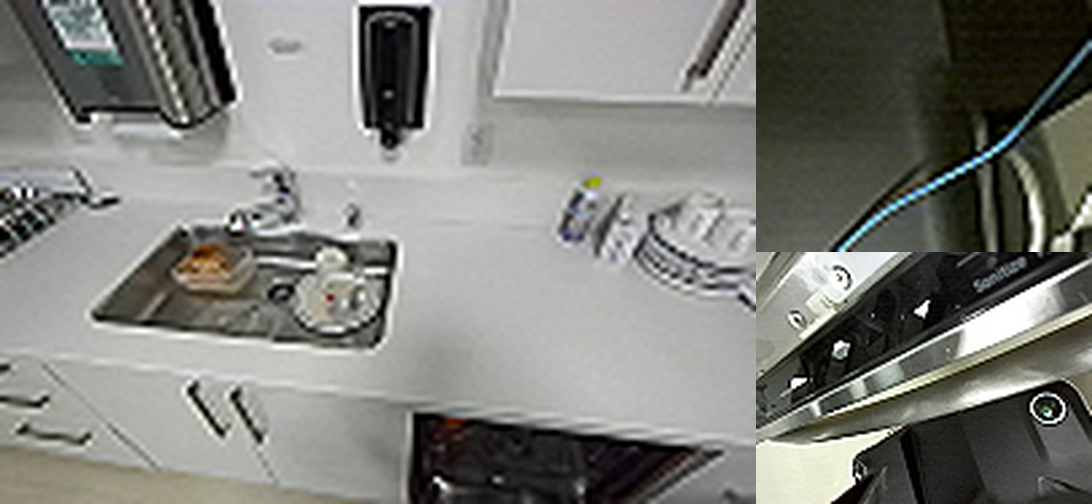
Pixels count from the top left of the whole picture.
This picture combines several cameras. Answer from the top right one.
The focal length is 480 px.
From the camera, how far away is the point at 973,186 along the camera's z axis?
34.8 centimetres

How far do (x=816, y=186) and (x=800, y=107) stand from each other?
0.056 meters

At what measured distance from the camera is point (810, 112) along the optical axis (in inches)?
14.01

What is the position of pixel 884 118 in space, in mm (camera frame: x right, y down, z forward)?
(-28, -5, 365)

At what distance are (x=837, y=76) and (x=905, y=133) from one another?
0.063 metres

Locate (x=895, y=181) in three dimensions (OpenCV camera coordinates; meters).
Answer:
(-0.021, 0.041, 0.361)

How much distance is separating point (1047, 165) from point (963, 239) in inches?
3.55

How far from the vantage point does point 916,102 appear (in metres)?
0.373

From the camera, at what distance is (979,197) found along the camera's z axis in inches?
13.60

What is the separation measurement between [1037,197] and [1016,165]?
0.028 m

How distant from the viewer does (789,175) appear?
347 mm

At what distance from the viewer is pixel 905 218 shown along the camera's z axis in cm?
35.8

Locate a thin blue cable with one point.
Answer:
(963,170)

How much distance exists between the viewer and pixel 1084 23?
0.484m

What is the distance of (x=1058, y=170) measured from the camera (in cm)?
30.7
